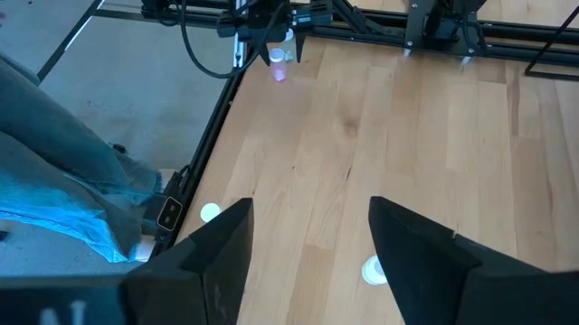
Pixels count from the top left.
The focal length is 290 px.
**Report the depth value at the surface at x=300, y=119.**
About 520 mm.

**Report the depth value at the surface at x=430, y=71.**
About 537 mm.

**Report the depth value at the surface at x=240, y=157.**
About 499 mm.

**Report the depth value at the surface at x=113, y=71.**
About 1857 mm.

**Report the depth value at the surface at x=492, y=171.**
About 442 mm.

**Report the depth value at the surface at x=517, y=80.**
About 508 mm.

